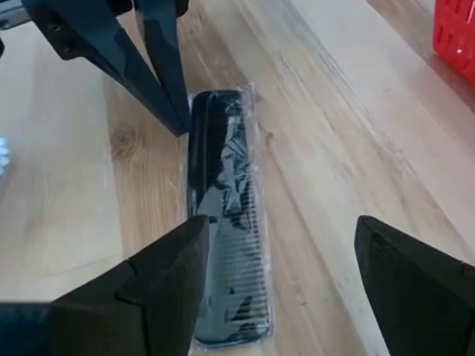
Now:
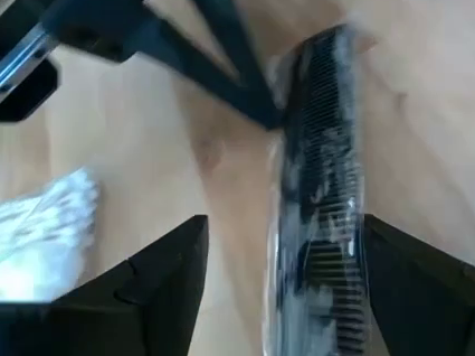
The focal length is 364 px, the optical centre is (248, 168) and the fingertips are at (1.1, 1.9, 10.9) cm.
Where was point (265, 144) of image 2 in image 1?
[174, 145]
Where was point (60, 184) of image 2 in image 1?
out of view
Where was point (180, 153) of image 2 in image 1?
[98, 144]
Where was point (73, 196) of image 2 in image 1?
out of view
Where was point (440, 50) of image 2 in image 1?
[297, 112]
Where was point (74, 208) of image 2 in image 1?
out of view
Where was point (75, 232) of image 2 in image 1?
out of view
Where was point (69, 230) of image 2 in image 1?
out of view
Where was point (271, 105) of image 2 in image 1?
[185, 118]
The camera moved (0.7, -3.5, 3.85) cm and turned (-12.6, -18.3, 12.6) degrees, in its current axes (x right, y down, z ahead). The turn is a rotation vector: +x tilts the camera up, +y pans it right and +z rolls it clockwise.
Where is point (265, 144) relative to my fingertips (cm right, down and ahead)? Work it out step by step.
In image 1: (174, 145)
Lens distortion: small
Corrected for the turn = (174, 145) rotated by (12.6, 18.3, -12.6) degrees = (278, 68)
Disparity in y = 68 − 144 = -76 px
Pixels from centre = 68 − 168 = -100 px
Depth = (focal length × move down − pixels from centre × move ahead) ÷ disparity = (364 × (-3.5) − (-100) × 3.85) ÷ (-76) = (-1274 − (-385)) ÷ (-76) = -889 ÷ (-76) = 11.7 cm
Right of the camera = (x − centre x) × depth ÷ focal length = (265 − 248) × 11.7 ÷ 364 = 0.5 cm
Down from the camera = (y − centre y) × depth ÷ focal length = (144 − 168) × 11.7 ÷ 364 = -0.8 cm
From the fingertips = (right, down, depth) − fingertips = (0.5, -0.8, 11.7) − (1.1, 1.9, 10.9) = (-0.6, -2.7, 0.8) cm
Would the fingertips close on that exact spot? no
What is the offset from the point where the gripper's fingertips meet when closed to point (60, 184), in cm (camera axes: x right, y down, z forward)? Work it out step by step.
In image 1: out of view, so can't triangulate
Estimated depth ≈ 14.8 cm
Right of the camera = (x − centre x) × depth ÷ focal length = (60 − 248) × 14.8 ÷ 364 = -7.6 cm
Down from the camera = (y − centre y) × depth ÷ focal length = (184 − 168) × 14.8 ÷ 364 = 0.7 cm
From the fingertips = (right, down, depth) − fingertips = (-7.6, 0.7, 14.8) − (1.1, 1.9, 10.9) = (-8.7, -1.2, 3.9) cm
Would the fingertips close on that exact spot? no
